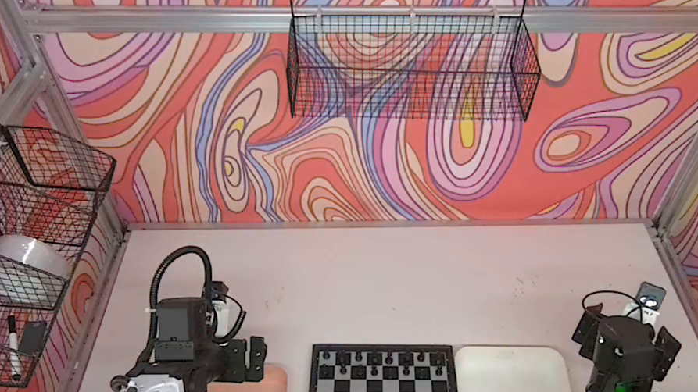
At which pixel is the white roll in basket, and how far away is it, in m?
(16, 270), 0.710 m
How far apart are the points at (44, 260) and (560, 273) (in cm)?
90.8
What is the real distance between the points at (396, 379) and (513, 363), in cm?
21.0
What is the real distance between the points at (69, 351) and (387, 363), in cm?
60.0
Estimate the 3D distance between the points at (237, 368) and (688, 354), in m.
0.802
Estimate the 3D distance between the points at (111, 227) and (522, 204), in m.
0.892
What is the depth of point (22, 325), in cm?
76.8
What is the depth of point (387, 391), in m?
0.968
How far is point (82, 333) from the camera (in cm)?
111.1
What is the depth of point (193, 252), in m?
0.752
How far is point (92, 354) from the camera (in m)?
1.028
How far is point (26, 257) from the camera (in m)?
0.748
